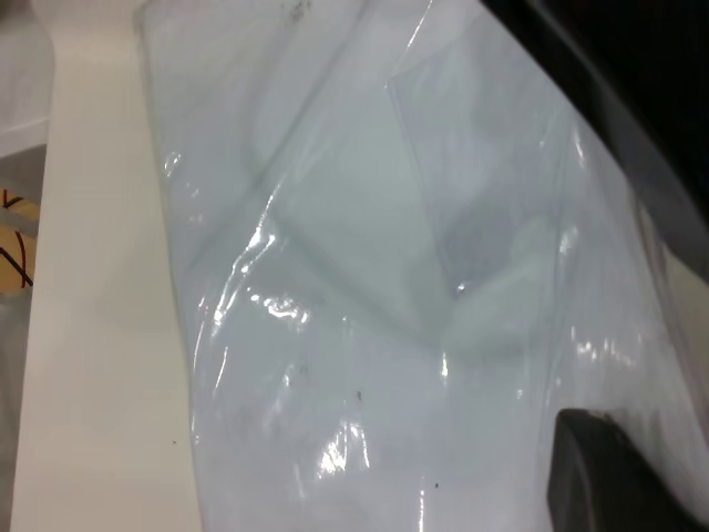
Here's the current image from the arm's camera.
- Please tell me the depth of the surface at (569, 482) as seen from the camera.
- around 10.4 centimetres
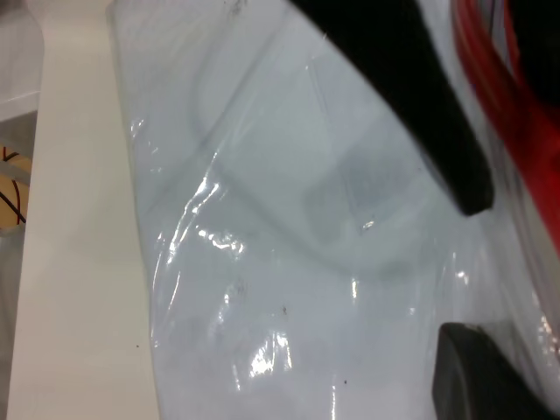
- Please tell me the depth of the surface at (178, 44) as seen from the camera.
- around 30.3 centimetres
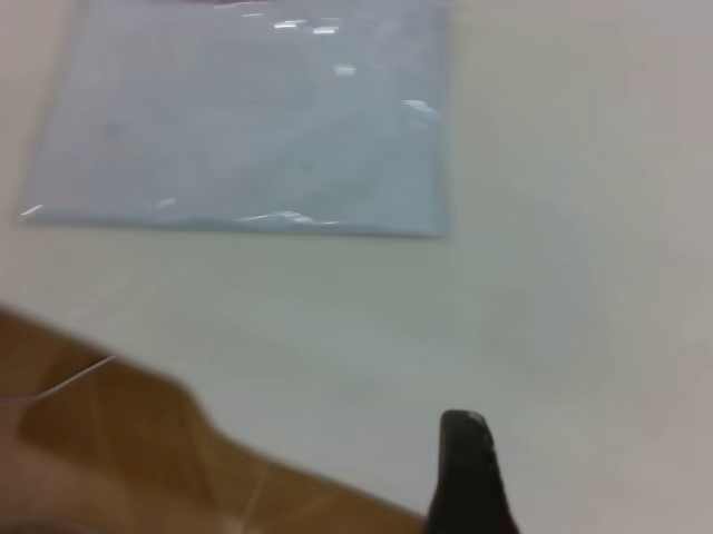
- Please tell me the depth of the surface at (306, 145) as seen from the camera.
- around 53.6 centimetres
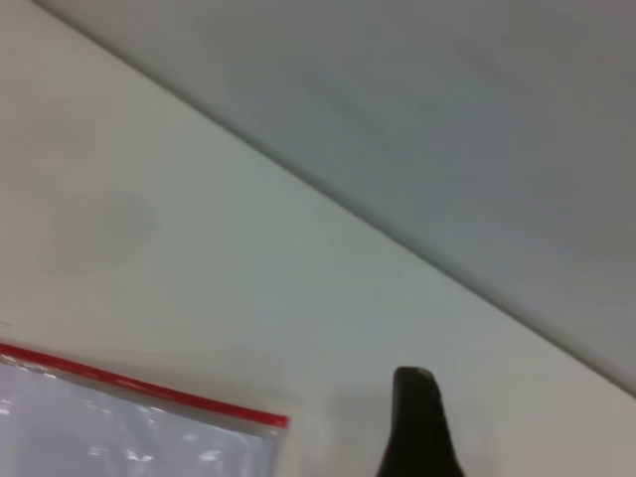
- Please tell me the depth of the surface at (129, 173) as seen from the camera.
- around 58.6 centimetres
